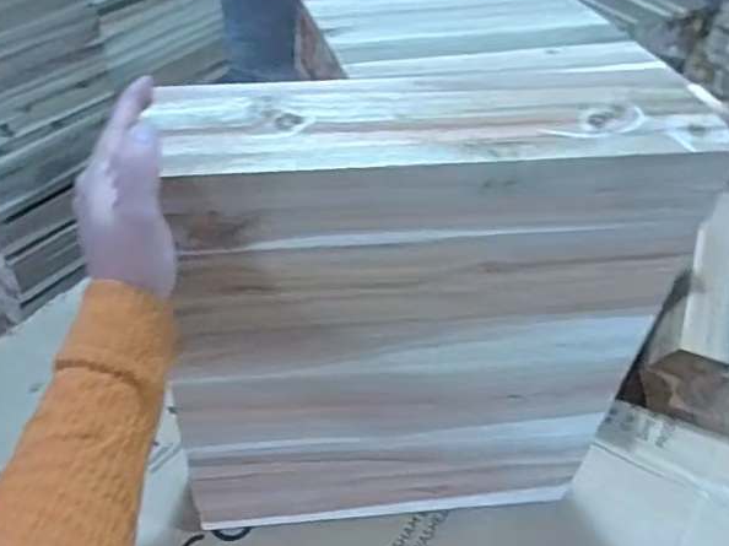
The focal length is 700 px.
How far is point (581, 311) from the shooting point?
0.510m

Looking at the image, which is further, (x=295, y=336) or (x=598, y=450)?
(x=598, y=450)

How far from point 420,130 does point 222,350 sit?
197 mm

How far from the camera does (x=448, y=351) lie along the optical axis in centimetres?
51.7

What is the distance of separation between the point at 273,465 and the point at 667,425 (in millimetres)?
458

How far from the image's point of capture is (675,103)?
1.503ft

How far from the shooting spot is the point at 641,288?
19.56 inches

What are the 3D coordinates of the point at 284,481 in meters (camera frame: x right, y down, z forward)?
(-0.071, 0.184, 0.607)

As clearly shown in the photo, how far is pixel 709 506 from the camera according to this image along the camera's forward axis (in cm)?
70.7

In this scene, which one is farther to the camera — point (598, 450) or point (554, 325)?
point (598, 450)

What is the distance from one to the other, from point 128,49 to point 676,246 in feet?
4.205

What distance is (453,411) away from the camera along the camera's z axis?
1.874 feet

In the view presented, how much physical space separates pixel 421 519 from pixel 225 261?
0.388m

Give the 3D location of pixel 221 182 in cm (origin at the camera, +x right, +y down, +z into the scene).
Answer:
(-7.9, -5.0, 38.5)

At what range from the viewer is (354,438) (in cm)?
58.8

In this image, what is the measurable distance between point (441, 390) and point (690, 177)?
230 mm

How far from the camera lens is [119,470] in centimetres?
35.0

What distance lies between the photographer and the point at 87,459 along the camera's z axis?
33.5 cm

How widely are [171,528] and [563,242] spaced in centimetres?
44.4

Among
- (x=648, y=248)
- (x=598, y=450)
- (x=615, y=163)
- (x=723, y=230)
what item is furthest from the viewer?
(x=723, y=230)

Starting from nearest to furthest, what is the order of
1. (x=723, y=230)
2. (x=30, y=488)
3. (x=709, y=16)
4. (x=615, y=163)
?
1. (x=30, y=488)
2. (x=615, y=163)
3. (x=723, y=230)
4. (x=709, y=16)

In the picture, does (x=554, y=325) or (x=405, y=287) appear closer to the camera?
(x=405, y=287)

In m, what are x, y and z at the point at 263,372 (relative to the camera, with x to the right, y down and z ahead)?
(-0.075, 0.074, 0.512)
